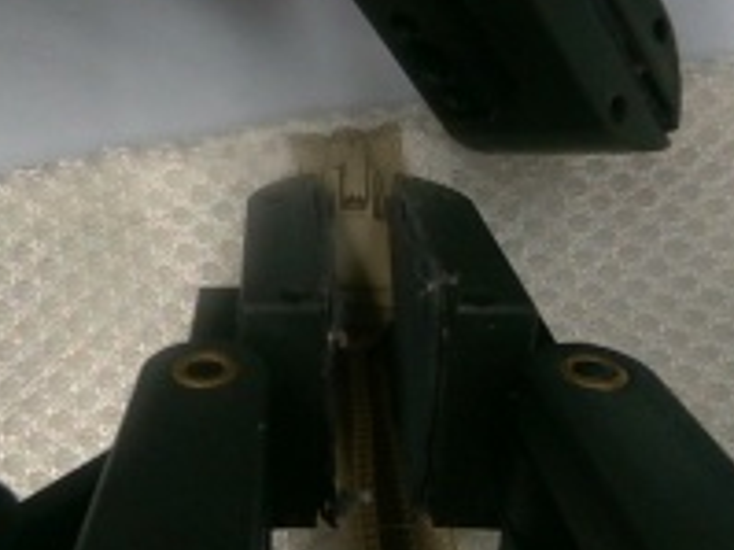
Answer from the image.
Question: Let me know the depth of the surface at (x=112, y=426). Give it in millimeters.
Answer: Roughly 110 millimeters.

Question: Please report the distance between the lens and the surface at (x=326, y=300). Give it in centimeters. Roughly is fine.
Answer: I'd estimate 7 centimeters.

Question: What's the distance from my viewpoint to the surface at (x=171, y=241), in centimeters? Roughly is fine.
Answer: Around 11 centimeters.

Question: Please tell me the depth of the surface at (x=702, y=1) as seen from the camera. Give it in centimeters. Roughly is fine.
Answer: It's 13 centimeters away.

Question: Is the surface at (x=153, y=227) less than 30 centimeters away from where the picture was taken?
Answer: yes

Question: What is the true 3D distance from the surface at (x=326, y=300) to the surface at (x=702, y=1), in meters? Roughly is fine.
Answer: It comes to 0.09 meters.

